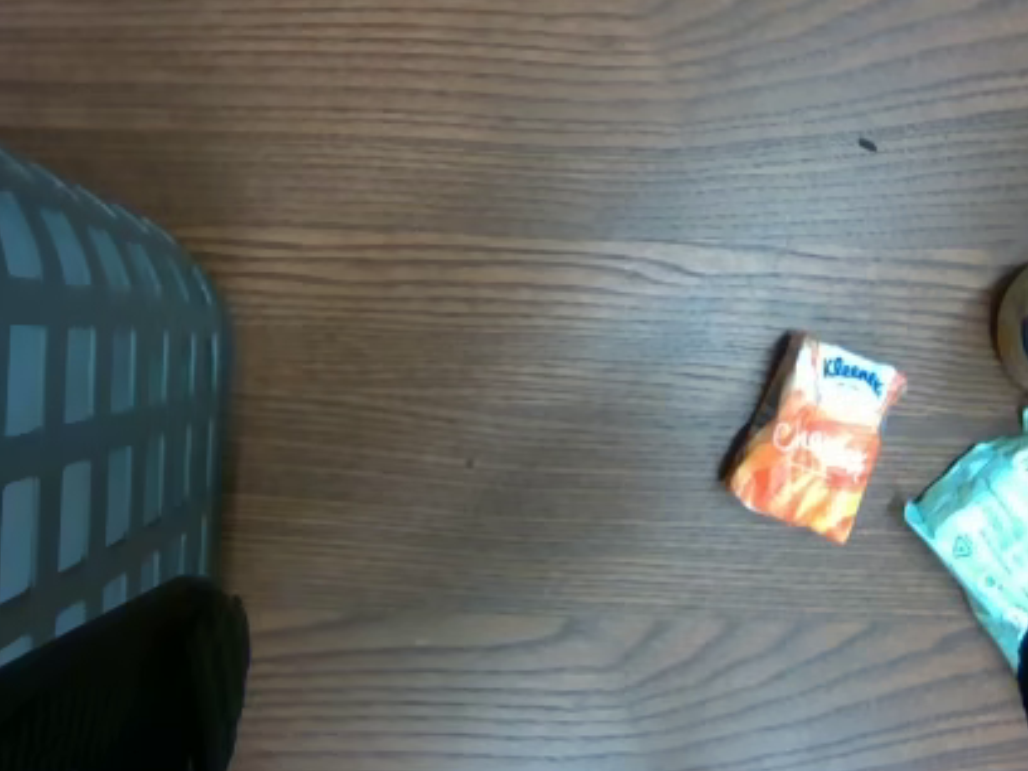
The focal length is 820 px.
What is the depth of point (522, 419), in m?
0.35
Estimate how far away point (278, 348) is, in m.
0.35
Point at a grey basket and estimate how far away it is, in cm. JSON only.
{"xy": [28, 343], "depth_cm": 19.3}
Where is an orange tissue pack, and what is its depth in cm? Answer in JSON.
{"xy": [812, 439], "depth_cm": 32.5}
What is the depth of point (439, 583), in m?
0.35
